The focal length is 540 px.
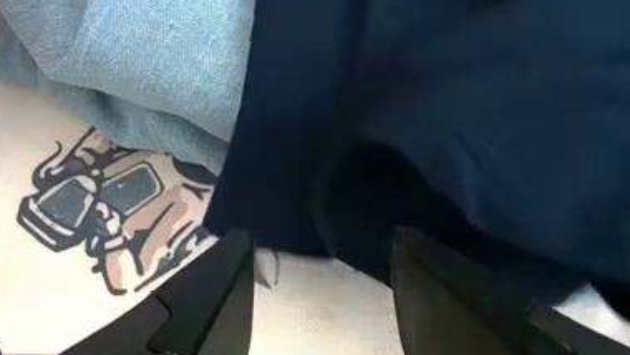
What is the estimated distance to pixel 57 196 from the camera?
18.7cm

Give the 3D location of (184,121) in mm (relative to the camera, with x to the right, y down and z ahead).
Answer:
(-44, -19, 176)

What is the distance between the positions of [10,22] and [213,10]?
2.78 inches

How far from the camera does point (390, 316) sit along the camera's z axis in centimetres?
18.5

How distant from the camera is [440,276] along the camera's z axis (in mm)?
84

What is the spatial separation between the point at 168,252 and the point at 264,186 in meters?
0.052

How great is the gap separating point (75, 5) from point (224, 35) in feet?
0.161

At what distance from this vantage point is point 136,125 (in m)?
0.185

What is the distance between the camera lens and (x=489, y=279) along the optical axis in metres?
0.084

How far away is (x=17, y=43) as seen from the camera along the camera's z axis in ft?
0.596

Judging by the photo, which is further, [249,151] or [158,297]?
[249,151]

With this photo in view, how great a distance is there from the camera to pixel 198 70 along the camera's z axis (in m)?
0.150

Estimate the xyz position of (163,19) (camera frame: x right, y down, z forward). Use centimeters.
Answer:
(-4.4, -4.6, 15.0)

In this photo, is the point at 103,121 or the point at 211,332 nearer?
the point at 211,332

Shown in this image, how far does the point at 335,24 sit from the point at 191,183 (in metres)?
0.078

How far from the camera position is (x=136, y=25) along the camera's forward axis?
0.148 meters

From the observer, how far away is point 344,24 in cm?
16.5

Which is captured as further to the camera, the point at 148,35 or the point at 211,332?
the point at 148,35

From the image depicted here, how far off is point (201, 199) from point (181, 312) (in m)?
0.128

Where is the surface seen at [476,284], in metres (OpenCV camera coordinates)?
(0.023, 0.015, 0.081)

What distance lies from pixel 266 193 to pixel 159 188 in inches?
2.21
